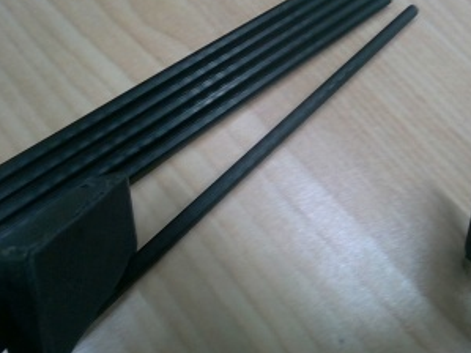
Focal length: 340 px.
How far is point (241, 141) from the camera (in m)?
0.11
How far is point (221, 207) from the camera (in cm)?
10.0
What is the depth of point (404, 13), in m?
0.12
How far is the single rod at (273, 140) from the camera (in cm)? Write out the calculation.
Real span ≈ 13.3 cm
Edges: (123, 278), (416, 10)
Span in pixels = √((416 − 123)² + (278 − 10)²) = 397 px
Distance = focal length × real span ÷ span in pixels = 340 × 13.3 ÷ 397 = 11.4 cm
